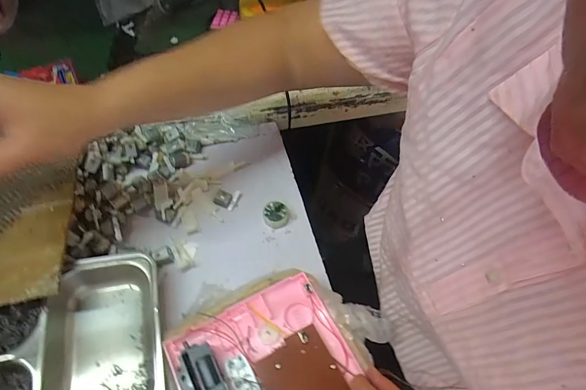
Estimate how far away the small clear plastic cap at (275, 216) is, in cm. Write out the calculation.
Endpoints: (277, 201), (277, 229)
Actual size ≈ 3.8 cm
Apparent size = 229 - 201 = 28 px
Focal length ≈ 340 px
Distance from the camera = focal length × actual size / apparent size = 340 × 3.8 / 28 = 46.1 cm
